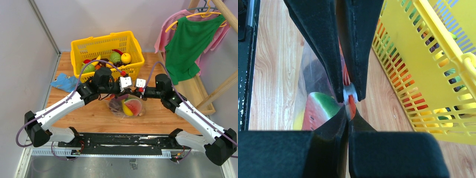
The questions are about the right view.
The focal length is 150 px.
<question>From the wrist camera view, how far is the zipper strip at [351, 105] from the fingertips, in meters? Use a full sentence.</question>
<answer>The zipper strip at [351, 105] is located 0.037 m from the end effector's fingertips.</answer>
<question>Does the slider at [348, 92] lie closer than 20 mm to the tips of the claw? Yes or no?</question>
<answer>No</answer>
